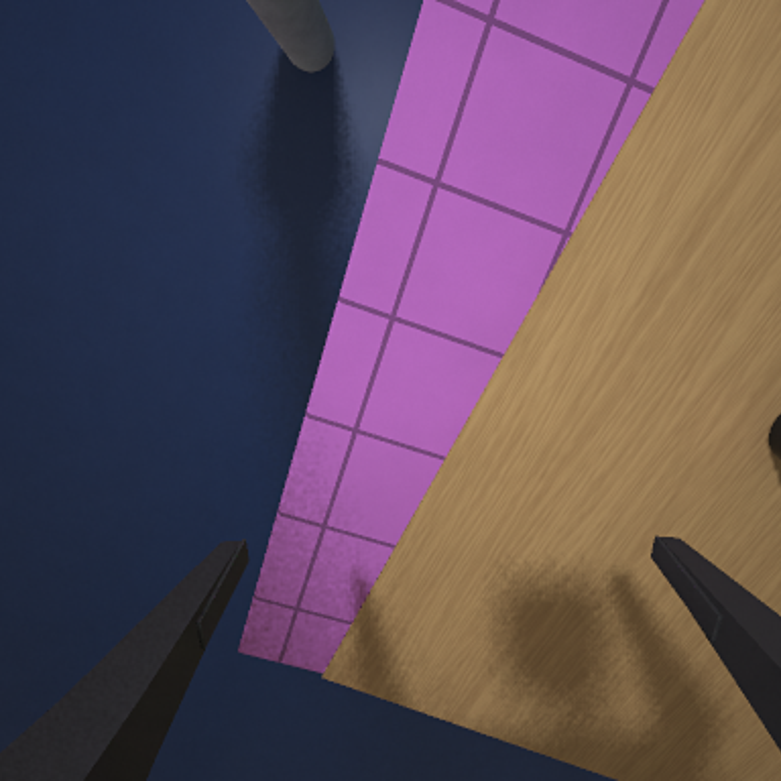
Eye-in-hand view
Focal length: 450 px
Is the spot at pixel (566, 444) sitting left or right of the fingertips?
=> right
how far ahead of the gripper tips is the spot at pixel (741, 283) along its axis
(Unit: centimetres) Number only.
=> 8
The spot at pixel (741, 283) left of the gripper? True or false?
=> False
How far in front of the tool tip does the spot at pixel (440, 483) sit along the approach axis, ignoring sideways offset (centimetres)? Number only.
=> 8
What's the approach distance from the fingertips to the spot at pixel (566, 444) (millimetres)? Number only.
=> 81
